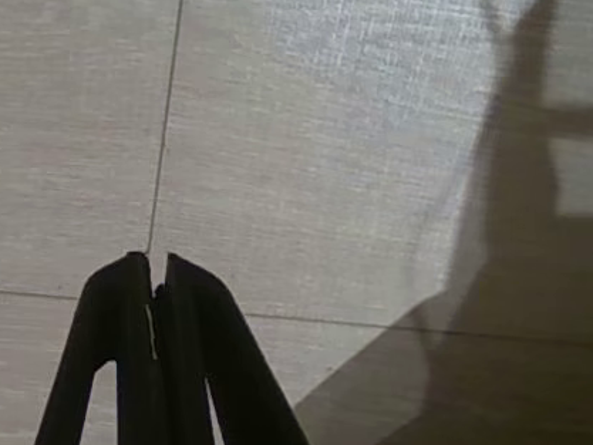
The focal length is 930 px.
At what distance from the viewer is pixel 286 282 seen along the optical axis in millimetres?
467

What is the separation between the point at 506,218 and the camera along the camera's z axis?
1.572 ft

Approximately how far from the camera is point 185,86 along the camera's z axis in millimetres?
427

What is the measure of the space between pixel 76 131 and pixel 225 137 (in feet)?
0.23

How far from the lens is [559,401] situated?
51.8 centimetres

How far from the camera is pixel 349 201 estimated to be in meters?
0.46

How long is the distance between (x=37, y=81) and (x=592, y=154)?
0.847 feet

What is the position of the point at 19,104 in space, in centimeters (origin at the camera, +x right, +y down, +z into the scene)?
(-12.6, -5.5, 41.3)

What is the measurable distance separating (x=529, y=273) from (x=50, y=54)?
25.5 cm

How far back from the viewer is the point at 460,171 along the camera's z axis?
466mm

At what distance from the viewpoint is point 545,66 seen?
459 mm

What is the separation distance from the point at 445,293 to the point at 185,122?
15.7 centimetres

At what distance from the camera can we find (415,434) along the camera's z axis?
509mm

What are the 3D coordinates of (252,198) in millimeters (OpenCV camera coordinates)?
(-23, -11, 450)

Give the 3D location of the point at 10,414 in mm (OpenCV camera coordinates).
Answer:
(-148, 99, 460)

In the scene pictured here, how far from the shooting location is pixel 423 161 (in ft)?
1.51
